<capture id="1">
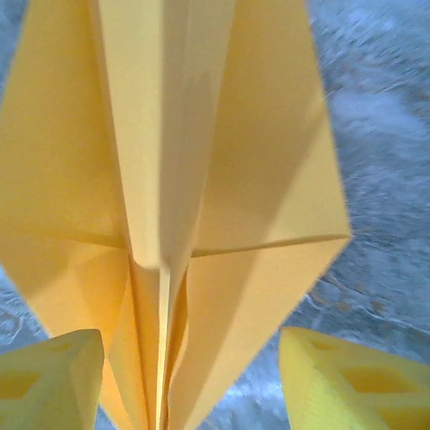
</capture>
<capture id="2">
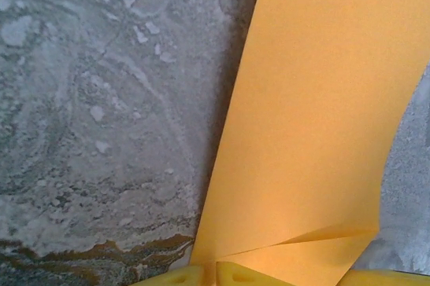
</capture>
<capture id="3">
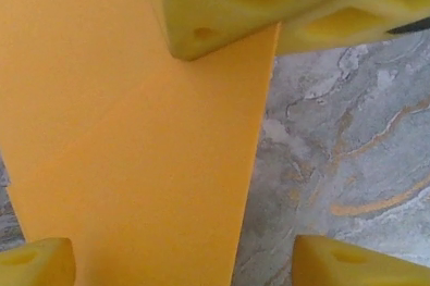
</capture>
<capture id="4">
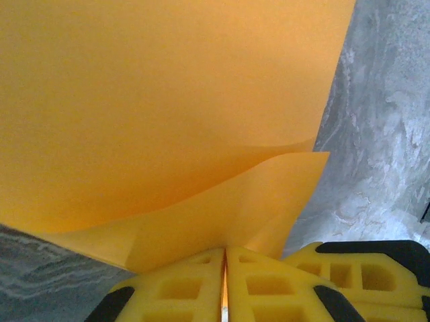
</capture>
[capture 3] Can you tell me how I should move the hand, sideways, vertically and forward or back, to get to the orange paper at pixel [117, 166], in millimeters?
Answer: Head 15 millimeters to the left, 15 millimeters up and 14 millimeters forward.
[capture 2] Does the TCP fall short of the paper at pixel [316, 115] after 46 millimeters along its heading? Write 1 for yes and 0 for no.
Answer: 0
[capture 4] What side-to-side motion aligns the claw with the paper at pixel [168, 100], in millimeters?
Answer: 12 millimeters to the left, roughly.
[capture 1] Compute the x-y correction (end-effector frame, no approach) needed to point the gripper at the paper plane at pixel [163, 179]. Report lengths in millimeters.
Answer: About 7 millimeters to the left and 39 millimeters up.
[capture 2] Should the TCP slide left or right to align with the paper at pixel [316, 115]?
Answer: Hmm, right.
